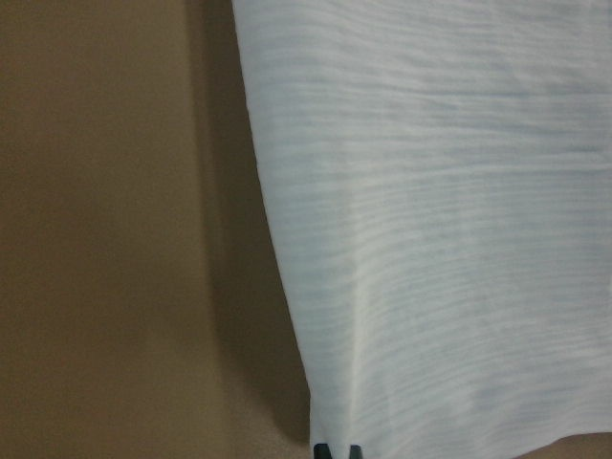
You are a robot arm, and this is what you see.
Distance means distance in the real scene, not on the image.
[INFO] the spot at 592,87 / the spot at 311,291 distance: 16.2cm.
[INFO] lens-to-spot at 546,76 distance: 19.6cm.
[INFO] the spot at 279,52 z distance from camera: 16.1cm.
[INFO] the spot at 311,291 depth (from camera): 15.8cm.
[INFO] depth reading for the spot at 250,76: 16.1cm.
[INFO] the spot at 279,52 / the spot at 546,76 distance: 12.1cm.
[INFO] point-to-point distance the spot at 250,76–the spot at 530,171: 12.9cm.
[INFO] the spot at 74,360 range from camera: 15.5cm.
